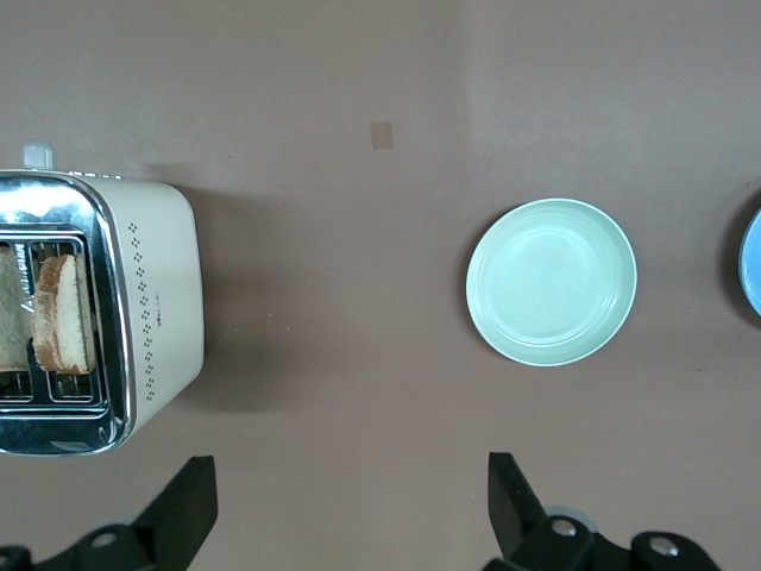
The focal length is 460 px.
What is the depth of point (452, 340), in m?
0.57
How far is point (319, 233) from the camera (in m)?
0.55
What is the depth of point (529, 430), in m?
0.59
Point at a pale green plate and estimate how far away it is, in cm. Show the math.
Pixel: (551, 286)
Edge pixels: (466, 282), (635, 282)
Size in pixels = 635 − 466 = 169 px
Real size ≈ 19.8 cm
Distance = focal length × real size ÷ size in pixels = 460 × 19.8 ÷ 169 = 53.9 cm
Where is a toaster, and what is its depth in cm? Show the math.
Pixel: (131, 228)
Edge pixels: (101, 175), (101, 451)
Size in pixels = 451 − 175 = 276 px
Real size ≈ 24.4 cm
Distance = focal length × real size ÷ size in pixels = 460 × 24.4 ÷ 276 = 40.7 cm
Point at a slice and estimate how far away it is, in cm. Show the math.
Pixel: (62, 326)
Edge pixels: (55, 257), (66, 373)
Size in pixels = √((66 − 55)² + (373 − 257)²) = 117 px
Real size ≈ 9.3 cm
Distance = focal length × real size ÷ size in pixels = 460 × 9.3 ÷ 117 = 36.6 cm
